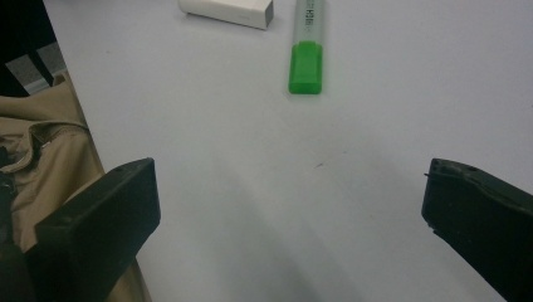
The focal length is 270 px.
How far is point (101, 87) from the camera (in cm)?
22.8
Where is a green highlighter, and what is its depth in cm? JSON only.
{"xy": [306, 58], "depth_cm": 20.0}
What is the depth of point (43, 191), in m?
0.208
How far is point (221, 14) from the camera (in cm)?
24.5
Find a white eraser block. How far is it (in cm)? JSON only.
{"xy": [250, 13], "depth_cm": 23.2}
